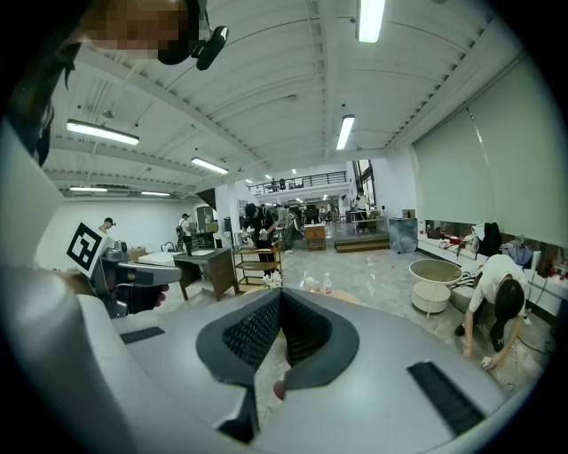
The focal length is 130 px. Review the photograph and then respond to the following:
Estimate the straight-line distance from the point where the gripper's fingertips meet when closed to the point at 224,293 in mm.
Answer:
2202

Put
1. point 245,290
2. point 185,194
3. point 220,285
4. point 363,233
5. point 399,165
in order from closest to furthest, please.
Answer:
point 220,285, point 245,290, point 399,165, point 363,233, point 185,194

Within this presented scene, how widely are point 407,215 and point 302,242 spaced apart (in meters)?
3.03

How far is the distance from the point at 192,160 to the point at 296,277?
10.410ft

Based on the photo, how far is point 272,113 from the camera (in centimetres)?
184.6

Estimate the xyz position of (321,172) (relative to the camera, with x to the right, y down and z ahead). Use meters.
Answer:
(1.516, -2.073, 5.083)

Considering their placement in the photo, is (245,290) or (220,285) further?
(245,290)

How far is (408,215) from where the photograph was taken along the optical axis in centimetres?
254.6

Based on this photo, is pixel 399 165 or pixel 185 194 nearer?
pixel 399 165

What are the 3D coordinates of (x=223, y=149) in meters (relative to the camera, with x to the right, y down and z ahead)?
(-1.382, -1.705, 2.679)

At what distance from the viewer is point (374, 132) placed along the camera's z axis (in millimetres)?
2368

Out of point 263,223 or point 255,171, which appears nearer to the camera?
point 263,223

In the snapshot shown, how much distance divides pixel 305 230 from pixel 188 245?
2.93 m

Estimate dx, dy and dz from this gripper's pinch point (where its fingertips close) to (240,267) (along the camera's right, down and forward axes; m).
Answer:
(-0.620, 0.581, 1.753)

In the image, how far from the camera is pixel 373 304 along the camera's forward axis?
124.9 centimetres

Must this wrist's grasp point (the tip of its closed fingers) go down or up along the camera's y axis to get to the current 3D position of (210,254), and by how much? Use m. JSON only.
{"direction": "down", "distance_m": 0.346}

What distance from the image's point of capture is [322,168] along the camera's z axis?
16.532 ft

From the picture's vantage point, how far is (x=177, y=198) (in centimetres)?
455.4

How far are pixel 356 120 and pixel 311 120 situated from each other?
901 mm

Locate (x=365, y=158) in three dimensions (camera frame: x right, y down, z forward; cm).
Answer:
(238.3, -193.2, 335.5)

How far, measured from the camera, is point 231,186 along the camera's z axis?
4440 mm

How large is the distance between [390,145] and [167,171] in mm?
6216

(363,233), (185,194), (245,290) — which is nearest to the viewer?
(245,290)

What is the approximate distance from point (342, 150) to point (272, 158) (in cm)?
203.9

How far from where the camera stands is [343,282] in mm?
1902

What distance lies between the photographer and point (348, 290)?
1662mm

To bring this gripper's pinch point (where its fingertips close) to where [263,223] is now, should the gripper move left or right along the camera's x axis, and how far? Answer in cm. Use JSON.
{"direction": "left", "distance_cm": 31.1}
